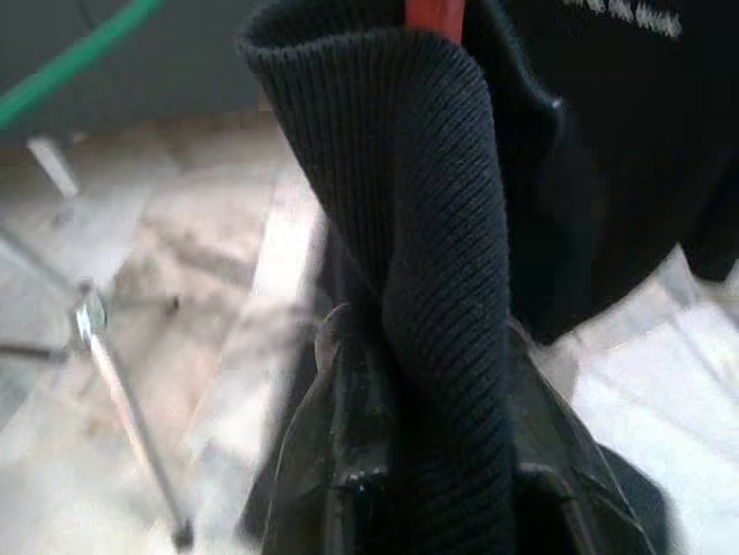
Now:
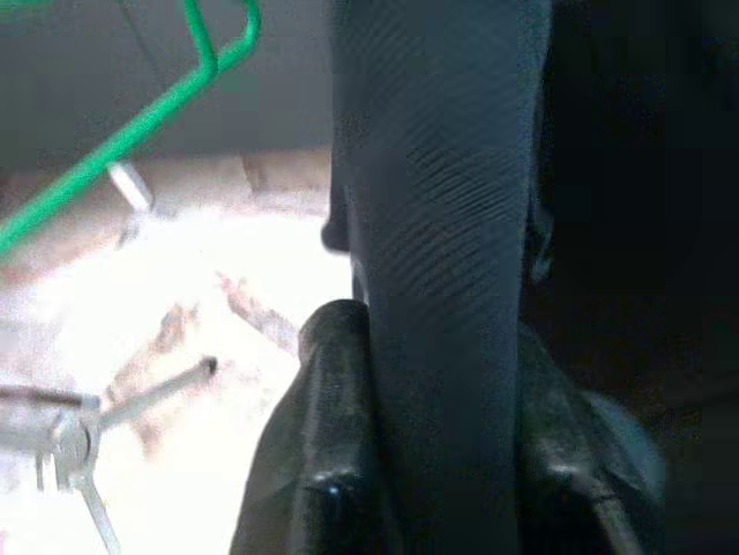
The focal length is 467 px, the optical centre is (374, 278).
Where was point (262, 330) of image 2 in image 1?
[215, 271]
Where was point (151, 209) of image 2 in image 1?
[82, 195]
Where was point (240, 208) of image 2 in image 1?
[172, 183]
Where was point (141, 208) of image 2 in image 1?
[71, 195]
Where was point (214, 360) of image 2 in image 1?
[175, 299]
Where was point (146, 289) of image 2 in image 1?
[93, 258]
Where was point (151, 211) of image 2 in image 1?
[83, 195]
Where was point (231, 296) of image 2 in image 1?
[179, 250]
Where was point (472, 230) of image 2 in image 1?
moved
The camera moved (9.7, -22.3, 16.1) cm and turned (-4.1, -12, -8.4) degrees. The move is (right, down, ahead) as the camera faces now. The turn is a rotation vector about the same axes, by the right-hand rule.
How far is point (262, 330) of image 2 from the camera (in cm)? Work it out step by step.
Same point in image 1: (215, 271)
Lens distortion: small
Without the rotation = (215, 271) rotated by (4.1, 12, 8.4) degrees = (322, 223)
Parallax in y = 223 - 330 = -107 px
Pixels from centre = 223 - 278 = -55 px
Depth = (focal length * move down - pixels from centre * move ahead) / parallax = (467 * (-22.3) - (-55) * 16.1) / (-107) = (-10414.1 - (-885.5)) / (-107) = -9528.6 / (-107) = 89.1 cm
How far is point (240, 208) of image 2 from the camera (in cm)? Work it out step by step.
Same point in image 1: (172, 183)
Lens distortion: small
Without the rotation = (172, 183) rotated by (4.1, 12, 8.4) degrees = (294, 134)
Parallax in y = 134 - 208 = -74 px
Pixels from centre = 134 - 278 = -144 px
Depth = (focal length * move down - pixels from centre * move ahead) / parallax = (467 * (-22.3) - (-144) * 16.1) / (-74) = (-10414.1 - (-2318.4)) / (-74) = -8095.7 / (-74) = 109.4 cm
